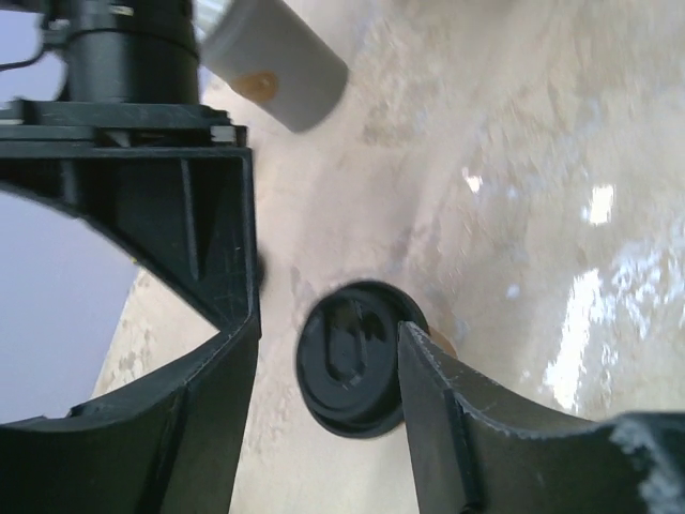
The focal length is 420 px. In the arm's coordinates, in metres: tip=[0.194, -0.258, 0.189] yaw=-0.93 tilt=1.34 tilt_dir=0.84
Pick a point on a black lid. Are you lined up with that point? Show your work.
Black lid: at (346, 361)
Spot straight below the gripper: (509, 383)
Offset right in the image ≈ -0.049 m
Offset up in the image ≈ 0.005 m
Image right, in the arm's axes = (cos(yaw), sin(yaw)) = (cos(-0.93), sin(-0.93)) = (0.598, -0.802)
Image up, in the arm's axes = (-sin(yaw), cos(yaw)) = (0.802, 0.598)
Move = offset right · image right + offset up · image up = -0.049 · (0.598, -0.802) + 0.005 · (0.802, 0.598) = (-0.025, 0.042) m
Goal = tip + move = (0.194, -0.258) + (-0.025, 0.042) = (0.169, -0.216) m
Length of the move = √((-0.025)² + 0.042²) = 0.049 m
Lined up (within 0.02 m)? 0.049 ≥ 0.02, so no
